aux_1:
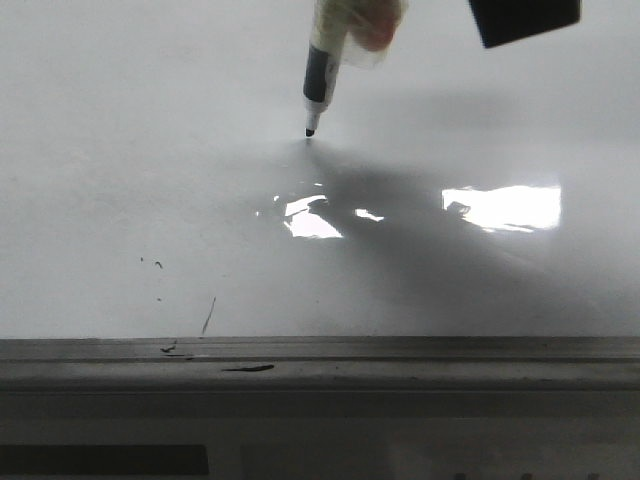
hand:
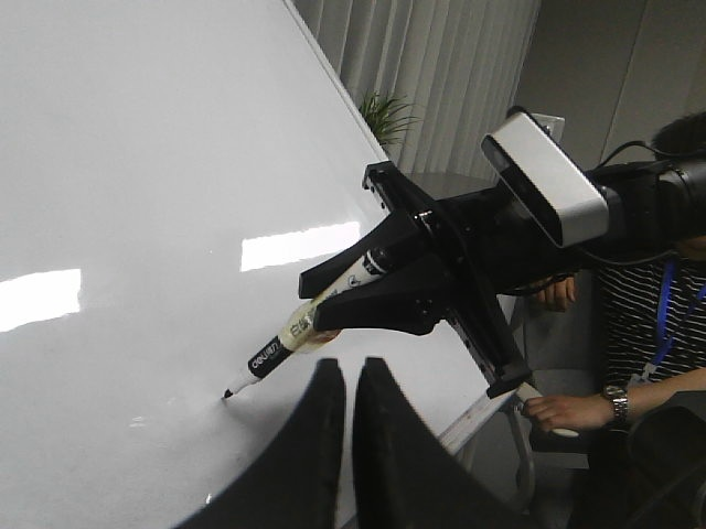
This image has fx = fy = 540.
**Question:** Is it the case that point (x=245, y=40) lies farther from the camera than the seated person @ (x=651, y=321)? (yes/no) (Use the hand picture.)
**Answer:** No.

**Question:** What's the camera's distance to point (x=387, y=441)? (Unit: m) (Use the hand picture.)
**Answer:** 0.080 m.

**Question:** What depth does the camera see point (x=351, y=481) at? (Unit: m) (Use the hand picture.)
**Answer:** 0.106 m.

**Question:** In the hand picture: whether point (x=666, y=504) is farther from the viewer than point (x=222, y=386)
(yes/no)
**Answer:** Yes.

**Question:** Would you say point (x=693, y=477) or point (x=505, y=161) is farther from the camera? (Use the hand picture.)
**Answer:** Point (x=693, y=477).

